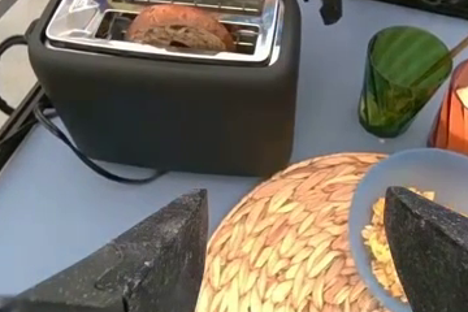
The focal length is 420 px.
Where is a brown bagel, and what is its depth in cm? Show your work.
Position in the image: (169, 26)
Edge pixels: (131, 22), (227, 31)
Apparent size = √((227 - 131)² + (31 - 22)²) = 96 px
Real size ≈ 7.9 cm
Depth = focal length × real size / apparent size = 420 × 7.9 / 96 = 34.6 cm
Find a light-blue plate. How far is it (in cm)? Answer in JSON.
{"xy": [438, 170], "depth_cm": 42.7}
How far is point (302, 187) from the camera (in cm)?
46.3
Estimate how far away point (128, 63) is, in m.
0.342
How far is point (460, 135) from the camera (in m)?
0.433
